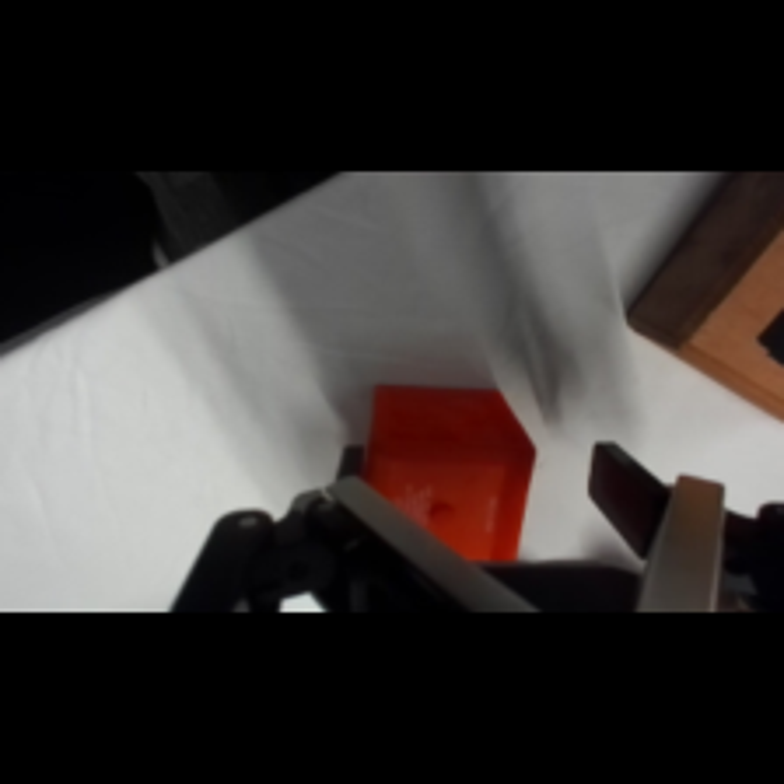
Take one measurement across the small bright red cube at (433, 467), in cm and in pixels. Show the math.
Physical span: about 5.6 cm
Opposite edges: (364, 457), (530, 482)
Span in pixels = sqrt((530 - 364)^2 + (482 - 457)^2) = 168 px
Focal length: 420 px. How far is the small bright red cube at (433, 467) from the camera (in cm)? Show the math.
Distance = focal length * physical span / span in pixels = 420 * 5.6 / 168 = 14.0 cm
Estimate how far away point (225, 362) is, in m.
0.180
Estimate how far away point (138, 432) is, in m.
0.193
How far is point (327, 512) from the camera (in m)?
0.105
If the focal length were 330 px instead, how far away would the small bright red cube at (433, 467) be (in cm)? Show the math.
Distance = focal length * physical span / span in pixels = 330 * 5.6 / 168 = 11.0 cm
